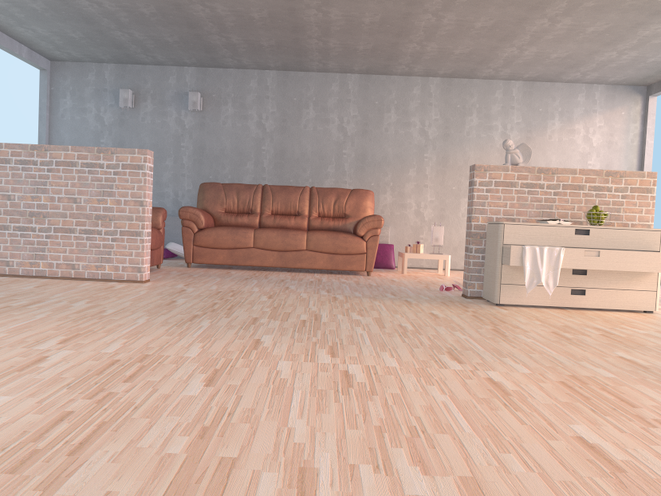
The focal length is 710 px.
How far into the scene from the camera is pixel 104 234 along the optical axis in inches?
218

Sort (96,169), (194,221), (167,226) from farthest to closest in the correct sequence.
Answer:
(167,226), (194,221), (96,169)

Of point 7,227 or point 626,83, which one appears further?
point 626,83

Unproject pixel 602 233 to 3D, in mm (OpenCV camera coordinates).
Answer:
(1947, -105, 5130)

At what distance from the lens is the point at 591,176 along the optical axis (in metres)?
5.57

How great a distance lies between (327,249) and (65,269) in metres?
2.82

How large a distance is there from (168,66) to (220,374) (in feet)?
24.3

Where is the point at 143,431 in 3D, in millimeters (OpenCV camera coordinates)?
(-474, 463, 1767)

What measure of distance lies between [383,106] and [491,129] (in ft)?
4.68

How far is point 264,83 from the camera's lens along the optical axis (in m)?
9.14

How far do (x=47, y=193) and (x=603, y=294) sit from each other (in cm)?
429

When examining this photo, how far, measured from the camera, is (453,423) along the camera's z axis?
1.99 m

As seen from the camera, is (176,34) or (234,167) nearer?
(176,34)

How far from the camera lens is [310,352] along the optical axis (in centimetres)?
297

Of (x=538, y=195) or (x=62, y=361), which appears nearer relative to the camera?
(x=62, y=361)

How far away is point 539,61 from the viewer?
8071 mm

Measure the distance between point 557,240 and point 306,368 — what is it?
308 cm

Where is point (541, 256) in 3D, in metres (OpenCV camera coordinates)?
(1.45, 0.06, 4.90)

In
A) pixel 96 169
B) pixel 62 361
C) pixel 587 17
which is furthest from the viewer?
pixel 587 17

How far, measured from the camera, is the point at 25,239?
554 centimetres

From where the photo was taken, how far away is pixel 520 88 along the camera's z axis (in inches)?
361

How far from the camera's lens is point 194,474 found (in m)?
1.49

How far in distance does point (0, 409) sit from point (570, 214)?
467 centimetres
